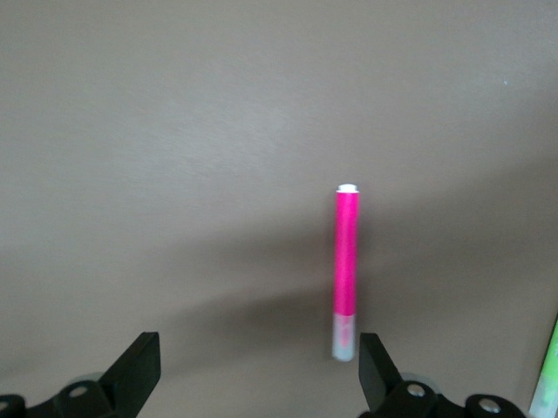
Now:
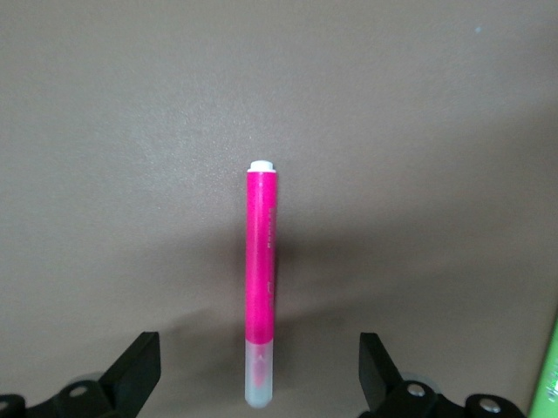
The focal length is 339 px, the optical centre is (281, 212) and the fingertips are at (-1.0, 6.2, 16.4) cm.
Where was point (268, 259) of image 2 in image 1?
[352, 257]
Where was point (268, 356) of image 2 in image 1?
[353, 325]
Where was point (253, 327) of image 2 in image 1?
[341, 305]
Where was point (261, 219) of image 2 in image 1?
[347, 226]
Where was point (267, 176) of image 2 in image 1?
[352, 195]
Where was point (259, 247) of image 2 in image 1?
[346, 248]
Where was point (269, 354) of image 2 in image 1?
[353, 323]
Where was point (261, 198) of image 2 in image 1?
[348, 211]
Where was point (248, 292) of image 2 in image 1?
[336, 280]
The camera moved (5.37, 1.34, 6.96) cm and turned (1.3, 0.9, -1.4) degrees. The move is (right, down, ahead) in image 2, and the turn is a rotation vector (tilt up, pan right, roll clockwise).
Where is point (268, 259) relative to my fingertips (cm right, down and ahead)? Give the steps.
Same point in image 1: (352, 257)
Lens distortion: small
Corrected for the turn = (352, 257) rotated by (-1.3, -0.9, 1.4) degrees = (345, 266)
Shift in x = 345 - 268 = 77 px
Pixels from centre = 345 - 281 = 64 px
Depth = (focal length × move right - pixels from centre × move ahead) / shift = (339 × 5.37 - 64 × 6.96) / 77 = (1820.43 - 445.44) / 77 = 1374.99 / 77 = 17.9 cm
Right of the camera = (x - centre x) × depth / focal length = (268 - 281) × 17.9 / 339 = -0.7 cm
Down from the camera = (y - centre y) × depth / focal length = (259 - 212) × 17.9 / 339 = 2.5 cm
From the fingertips = (right, down, depth) - fingertips = (-0.7, 2.5, 17.9) - (-1.0, 6.2, 16.4) = (0.3, -3.7, 1.5) cm
Would the fingertips close on that exact spot? no
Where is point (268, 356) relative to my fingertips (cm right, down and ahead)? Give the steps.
Same point in image 1: (353, 325)
Lens distortion: small
Corrected for the turn = (353, 325) rotated by (-1.3, -0.9, 1.4) degrees = (345, 335)
Shift in x = 345 - 268 = 77 px
Pixels from centre = 345 - 281 = 64 px
Depth = (focal length × move right - pixels from centre × move ahead) / shift = (339 × 5.37 - 64 × 6.96) / 77 = (1820.43 - 445.44) / 77 = 1374.99 / 77 = 17.9 cm
Right of the camera = (x - centre x) × depth / focal length = (268 - 281) × 17.9 / 339 = -0.7 cm
Down from the camera = (y - centre y) × depth / focal length = (356 - 212) × 17.9 / 339 = 7.6 cm
From the fingertips = (right, down, depth) - fingertips = (-0.7, 7.6, 17.9) - (-1.0, 6.2, 16.4) = (0.3, 1.4, 1.5) cm
Would the fingertips close on that exact spot? maybe
